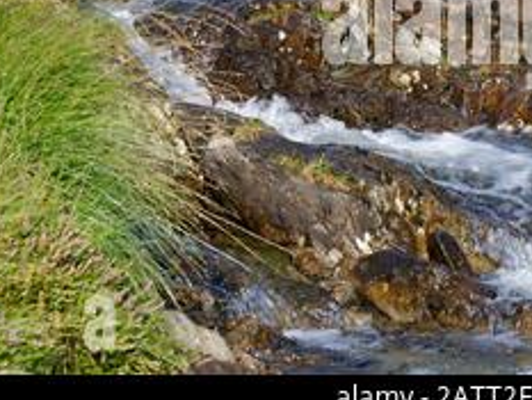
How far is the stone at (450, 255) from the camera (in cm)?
786.3
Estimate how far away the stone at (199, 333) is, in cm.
588.3
